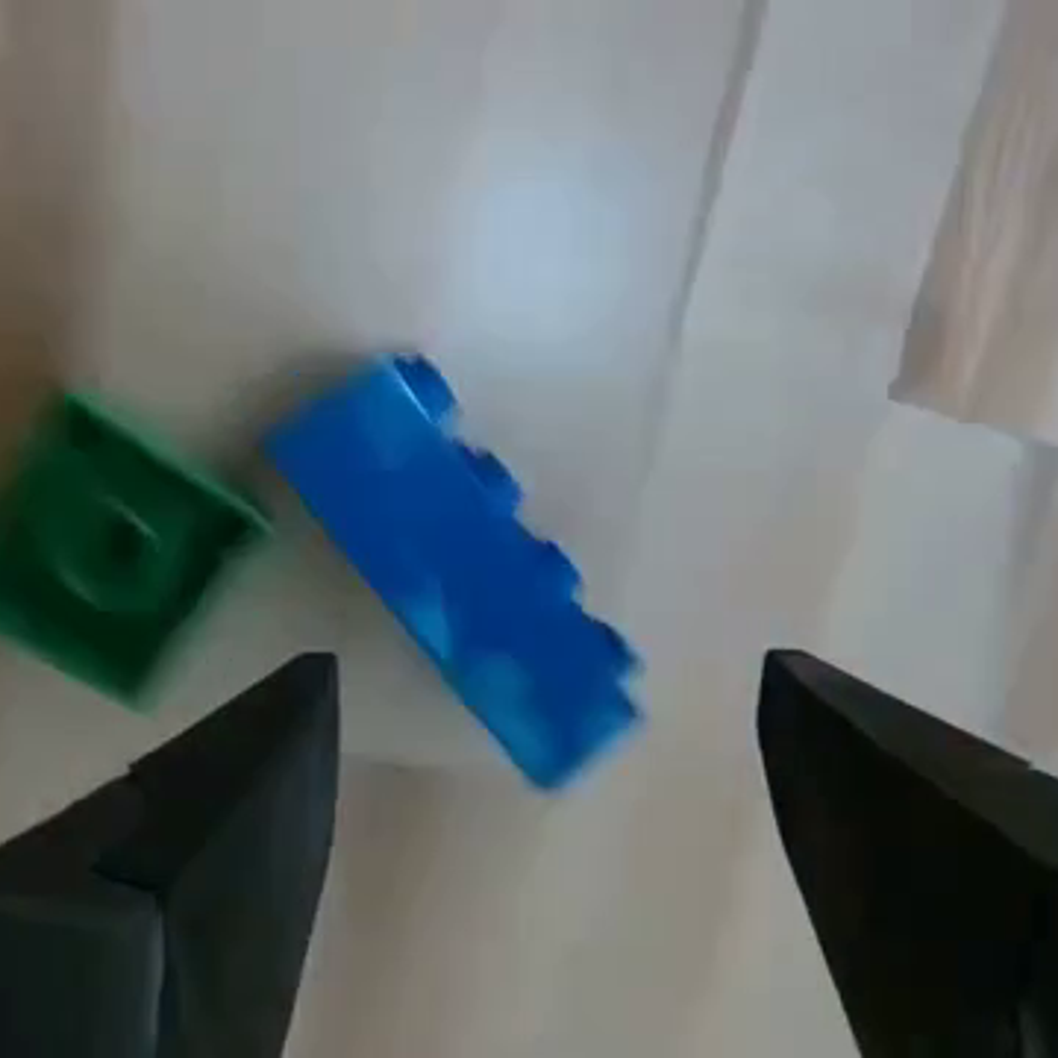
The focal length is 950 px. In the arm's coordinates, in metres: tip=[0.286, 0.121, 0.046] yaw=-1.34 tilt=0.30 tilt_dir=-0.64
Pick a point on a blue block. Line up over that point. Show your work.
Blue block: at (456, 621)
Going straight down, the gripper lands at: (499, 643)
Offset right in the picture ≈ -0.006 m
Offset up in the picture ≈ 0.002 m
Picture right, in the arm's axes = (cos(yaw), sin(yaw)) = (cos(-1.34), sin(-1.34)) = (0.229, -0.973)
Picture up, in the arm's axes = (-sin(yaw), cos(yaw)) = (0.973, 0.229)
Move = offset right × picture right + offset up × picture up = -0.006 × (0.229, -0.973) + 0.002 × (0.973, 0.229) = (0.001, 0.006) m
Goal = tip + move = (0.286, 0.121) + (0.001, 0.006) = (0.287, 0.127) m
Length of the move = √(0.001² + 0.006²) = 0.006 m
Already lined up (within 0.02 m)? 0.006 < 0.02, so yes
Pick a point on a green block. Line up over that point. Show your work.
Green block: at (104, 551)
Going straight down, the gripper lands at: (499, 643)
Offset right in the picture ≈ -0.051 m
Offset up in the picture ≈ 0.013 m
Picture right, in the arm's axes = (cos(yaw), sin(yaw)) = (cos(-1.34), sin(-1.34)) = (0.229, -0.973)
Picture up, in the arm's axes = (-sin(yaw), cos(yaw)) = (0.973, 0.229)
Move = offset right × picture right + offset up × picture up = -0.051 × (0.229, -0.973) + 0.013 × (0.973, 0.229) = (0.001, 0.053) m
Goal = tip + move = (0.286, 0.121) + (0.001, 0.053) = (0.287, 0.174) m
Length of the move = √(0.001² + 0.053²) = 0.053 m
Already lined up (within 0.02 m)? 0.053 ≥ 0.02, so no
